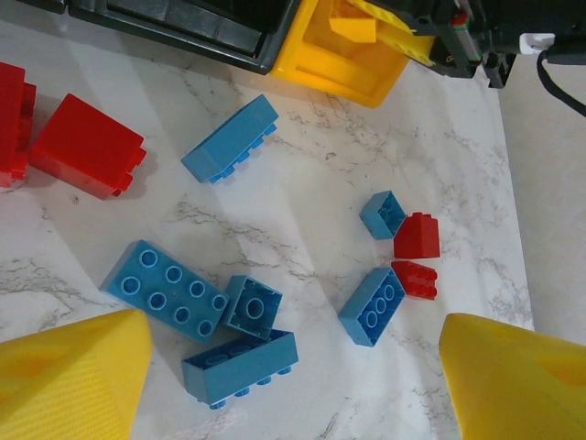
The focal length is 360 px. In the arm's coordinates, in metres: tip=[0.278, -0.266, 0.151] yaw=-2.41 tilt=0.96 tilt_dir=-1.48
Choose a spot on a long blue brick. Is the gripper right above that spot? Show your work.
Long blue brick: at (364, 316)
Going straight down, the gripper lands at: (149, 310)
Error right in the picture ~ 0.171 m
Error up in the picture ~ -0.008 m
Picture right, in the arm's axes = (cos(yaw), sin(yaw)) = (cos(-2.41), sin(-2.41)) = (-0.744, -0.668)
Picture up, in the arm's axes = (-sin(yaw), cos(yaw)) = (0.668, -0.744)
Move = error right * picture right + error up * picture up = 0.171 * (-0.744, -0.668) + (-0.008) * (0.668, -0.744) = (-0.133, -0.108) m
Target = tip + move = (0.278, -0.266) + (-0.133, -0.108) = (0.145, -0.374) m
Length of the move = sqrt((-0.133)**2 + (-0.108)**2) = 0.171 m
Lined up (within 0.02 m)? 0.171 >= 0.02, so no
